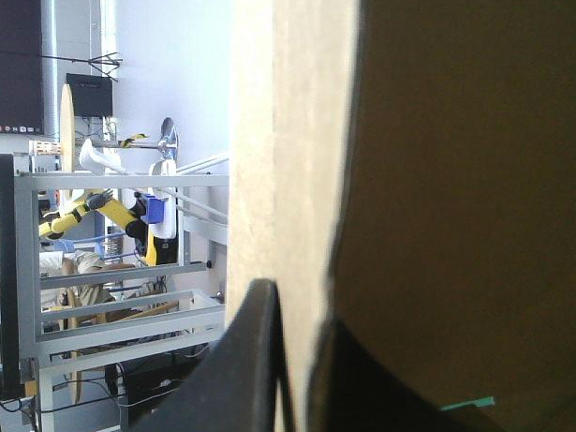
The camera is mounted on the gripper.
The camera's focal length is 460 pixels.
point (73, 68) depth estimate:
400.5 cm.
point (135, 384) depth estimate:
223.3 cm.
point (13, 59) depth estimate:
380.8 cm.
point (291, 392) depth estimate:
8.7 cm.
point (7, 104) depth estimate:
381.6 cm.
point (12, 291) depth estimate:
108.1 cm.
